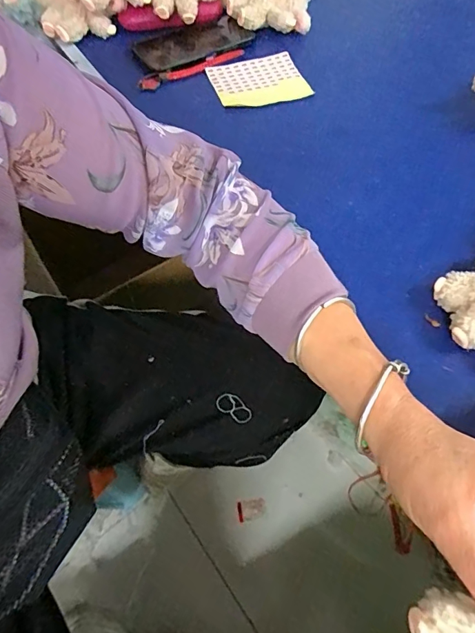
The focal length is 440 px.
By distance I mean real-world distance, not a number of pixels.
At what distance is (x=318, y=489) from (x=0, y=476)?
586 mm

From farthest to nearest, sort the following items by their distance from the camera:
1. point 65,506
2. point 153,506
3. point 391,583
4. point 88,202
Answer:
point 153,506
point 391,583
point 65,506
point 88,202

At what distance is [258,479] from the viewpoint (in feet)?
2.74

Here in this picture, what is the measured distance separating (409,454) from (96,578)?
0.69 meters

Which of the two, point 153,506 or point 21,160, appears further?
point 153,506

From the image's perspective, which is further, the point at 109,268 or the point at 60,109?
the point at 109,268

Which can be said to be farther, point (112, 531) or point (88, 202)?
point (112, 531)

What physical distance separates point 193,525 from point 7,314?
62.3 centimetres

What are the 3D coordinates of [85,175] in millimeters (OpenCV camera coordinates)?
(-98, -93, 280)

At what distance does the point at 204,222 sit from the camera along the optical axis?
339 millimetres

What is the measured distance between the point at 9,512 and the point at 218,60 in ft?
1.80

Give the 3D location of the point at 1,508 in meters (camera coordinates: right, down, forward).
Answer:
(-0.181, 0.144, 0.373)

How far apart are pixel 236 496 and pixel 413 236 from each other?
23.48 inches

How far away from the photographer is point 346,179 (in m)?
0.46

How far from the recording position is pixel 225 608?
2.483 feet

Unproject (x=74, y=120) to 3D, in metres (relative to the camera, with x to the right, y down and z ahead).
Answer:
(-0.099, -0.120, 0.258)

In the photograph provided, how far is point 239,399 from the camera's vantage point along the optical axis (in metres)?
0.44

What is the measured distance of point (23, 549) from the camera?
38.7 centimetres

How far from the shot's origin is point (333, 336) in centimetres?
30.9

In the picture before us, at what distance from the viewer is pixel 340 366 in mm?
303

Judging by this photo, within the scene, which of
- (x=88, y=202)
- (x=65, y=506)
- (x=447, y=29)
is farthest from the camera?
(x=447, y=29)

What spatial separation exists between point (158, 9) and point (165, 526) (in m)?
0.81

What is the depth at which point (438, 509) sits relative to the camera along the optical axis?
0.798 ft
